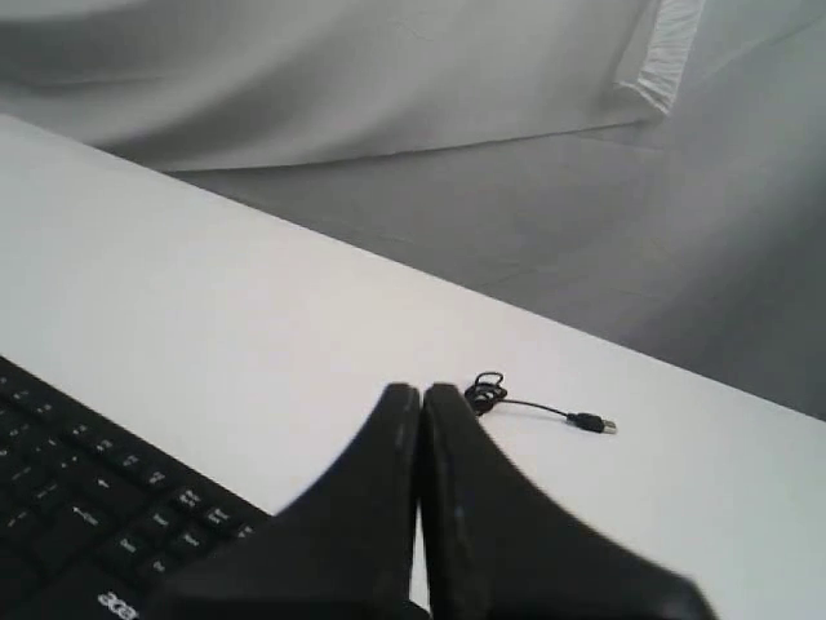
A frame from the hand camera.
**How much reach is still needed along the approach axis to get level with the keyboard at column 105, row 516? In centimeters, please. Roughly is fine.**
15 cm

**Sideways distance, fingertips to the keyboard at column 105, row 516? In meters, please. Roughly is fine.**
0.15 m to the left

